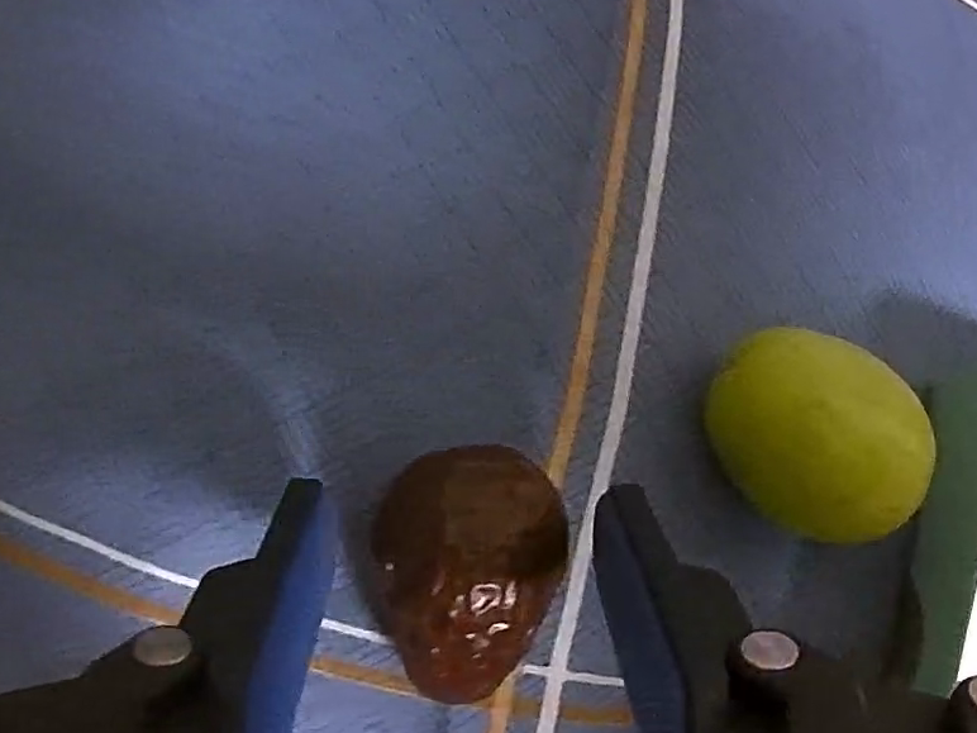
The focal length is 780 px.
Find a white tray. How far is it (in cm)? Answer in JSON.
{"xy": [968, 505], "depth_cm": 13.8}
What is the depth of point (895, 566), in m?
0.154
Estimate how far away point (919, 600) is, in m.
0.144
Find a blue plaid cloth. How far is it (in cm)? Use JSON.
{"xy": [63, 112], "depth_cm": 14.2}
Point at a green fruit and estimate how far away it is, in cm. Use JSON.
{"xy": [820, 433], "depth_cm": 12.6}
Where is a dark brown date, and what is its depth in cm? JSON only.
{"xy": [471, 567], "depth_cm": 11.0}
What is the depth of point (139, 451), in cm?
13.0
